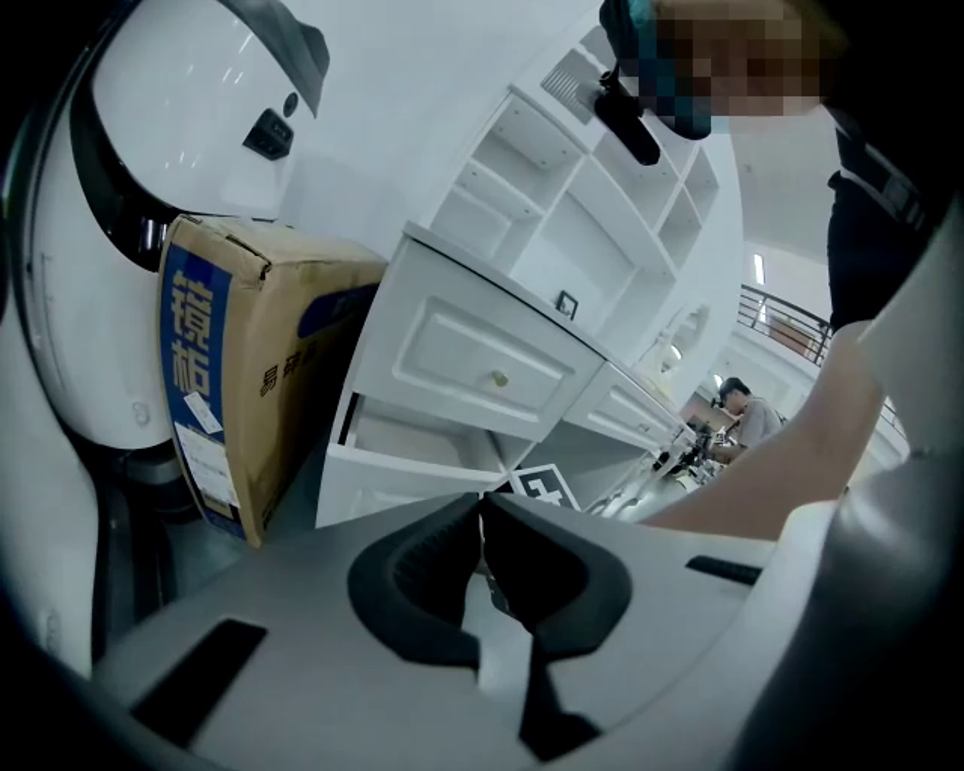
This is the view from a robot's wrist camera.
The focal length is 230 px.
The drawer at column 449, row 347 has a width of 0.213 m.
